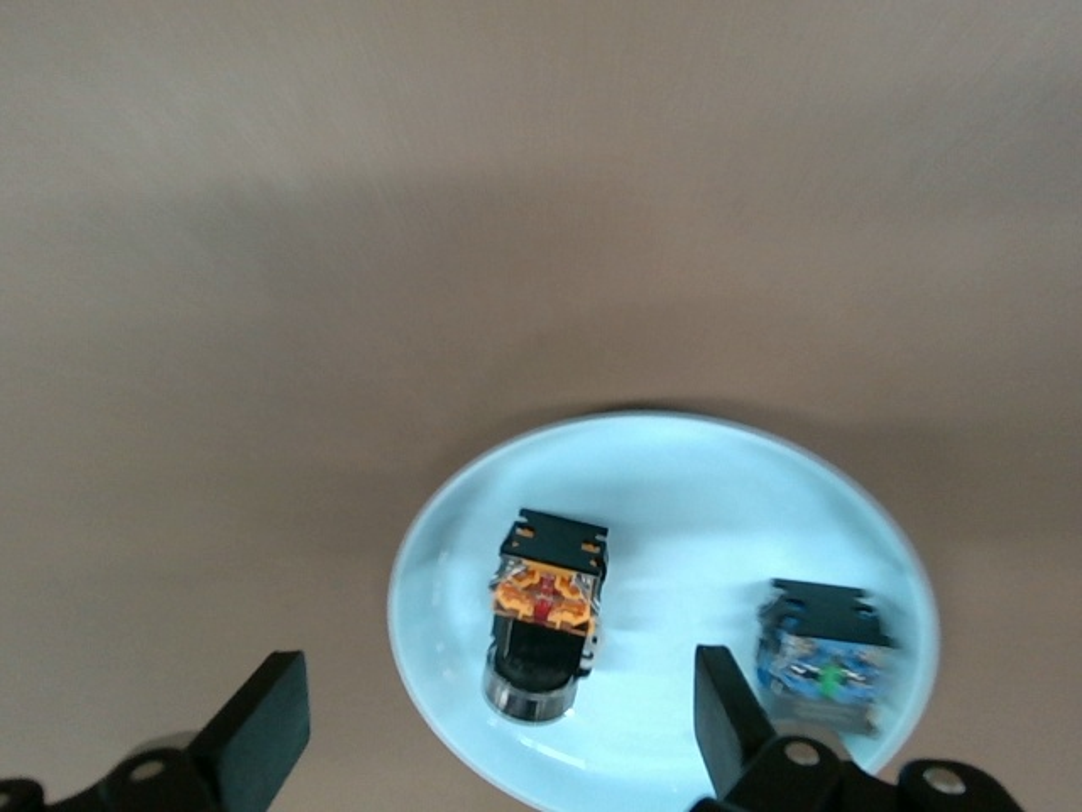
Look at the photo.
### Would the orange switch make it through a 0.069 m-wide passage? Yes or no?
Yes

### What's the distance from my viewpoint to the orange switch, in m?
Maybe 0.218 m.

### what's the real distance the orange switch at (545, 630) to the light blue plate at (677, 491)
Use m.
Approximately 0.064 m.

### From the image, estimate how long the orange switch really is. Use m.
0.071 m, roughly.

